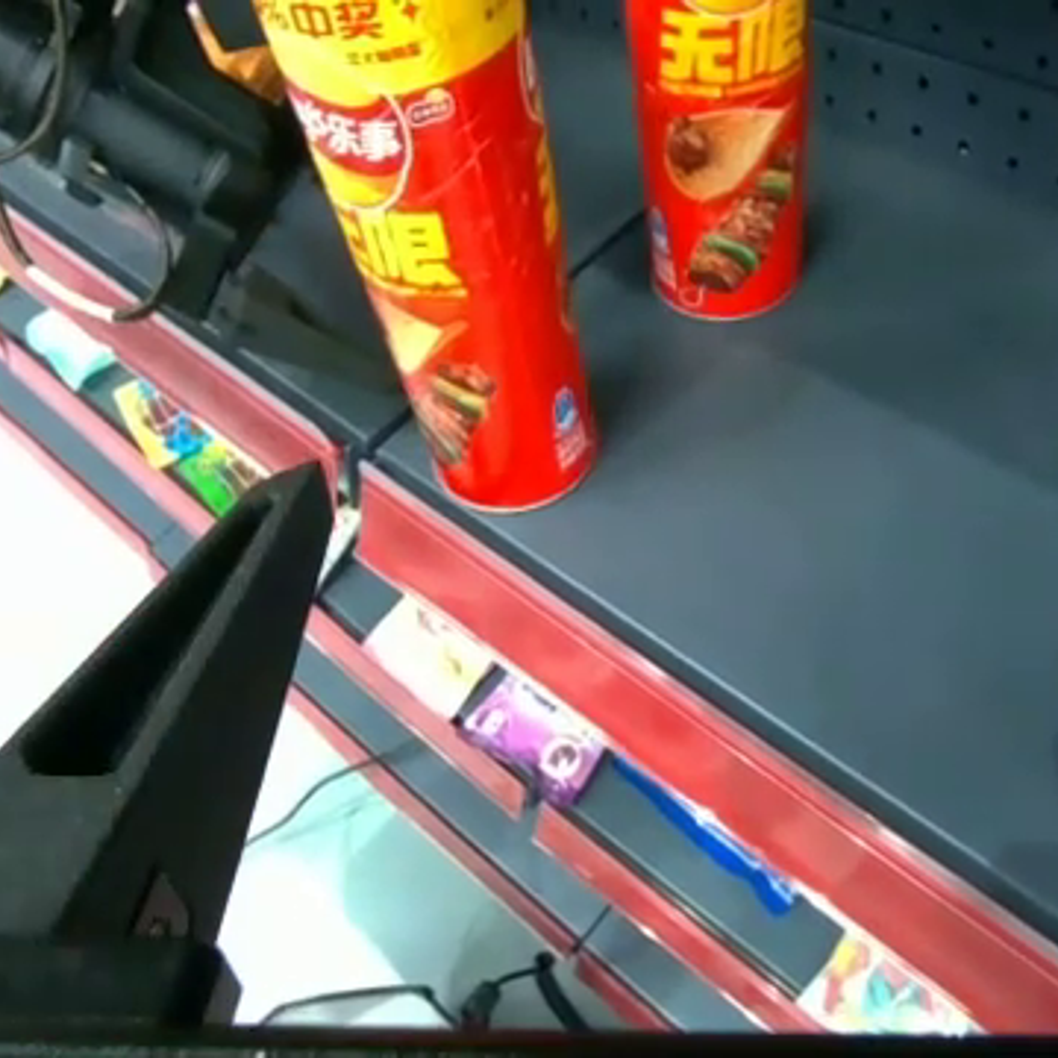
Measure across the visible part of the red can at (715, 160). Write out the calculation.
True span ≈ 6.0 cm
Endpoints: (642, 160), (800, 160)
Span in the image = 800 - 642 = 158 px
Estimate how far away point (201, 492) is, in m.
0.920
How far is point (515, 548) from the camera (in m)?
0.358
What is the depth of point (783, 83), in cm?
33.1
